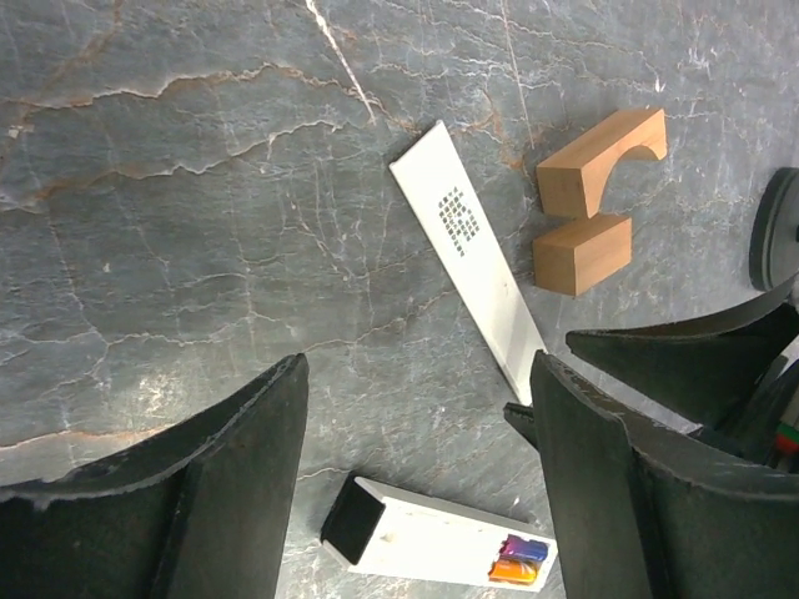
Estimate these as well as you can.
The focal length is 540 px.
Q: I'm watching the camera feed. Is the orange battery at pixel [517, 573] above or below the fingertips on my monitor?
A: below
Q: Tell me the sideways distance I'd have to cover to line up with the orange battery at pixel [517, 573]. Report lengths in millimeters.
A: right: 48
